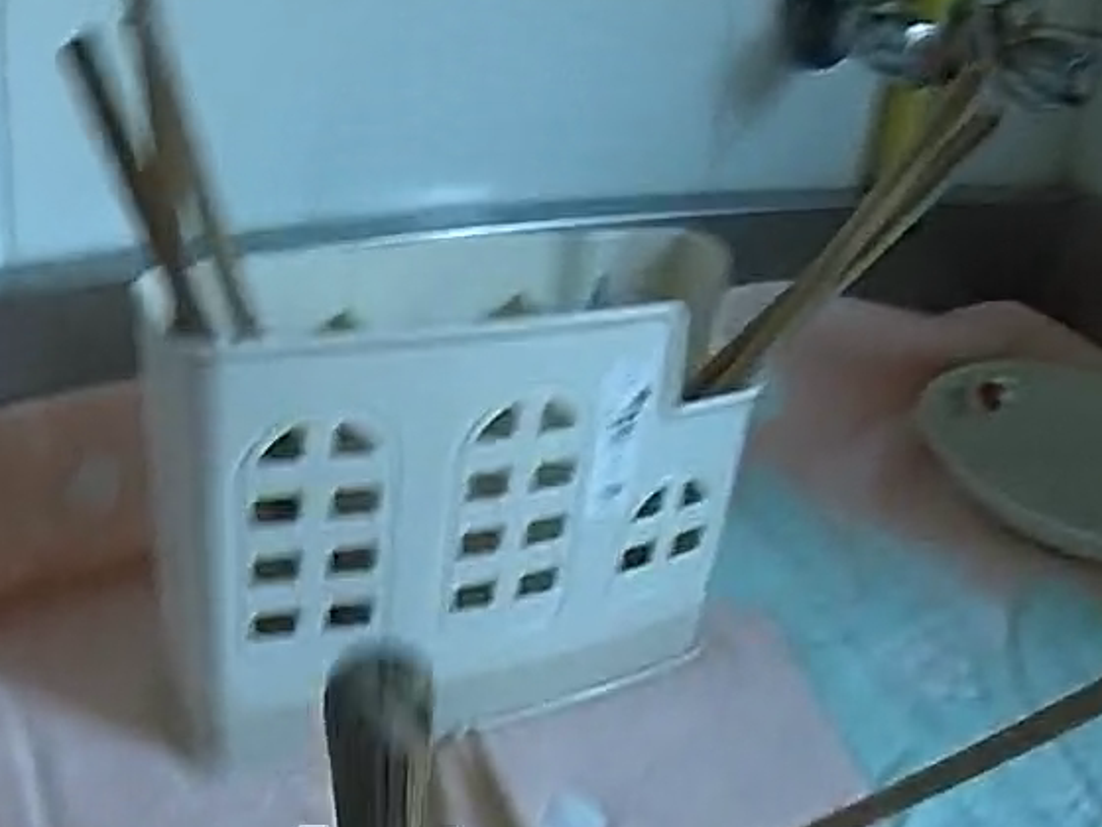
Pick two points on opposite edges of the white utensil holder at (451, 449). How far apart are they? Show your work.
Physical size ≈ 15.5 cm
Edges: (433, 242), (481, 722)
Apparent size = √((481 − 433)² + (722 − 242)²) = 482 px
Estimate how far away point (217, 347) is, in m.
0.297
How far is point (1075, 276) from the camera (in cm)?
67.9
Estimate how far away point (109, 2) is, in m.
0.391
